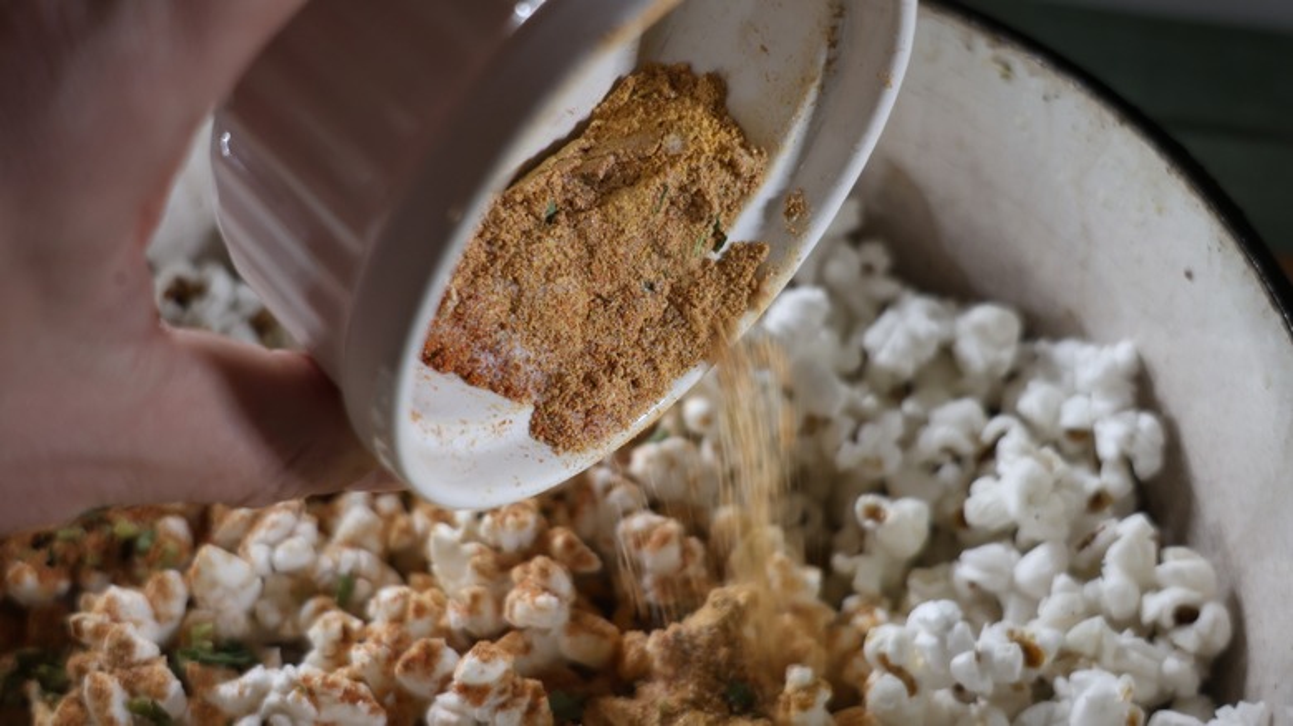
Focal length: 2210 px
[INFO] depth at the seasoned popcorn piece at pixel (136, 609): 16 inches
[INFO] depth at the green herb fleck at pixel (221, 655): 16 inches
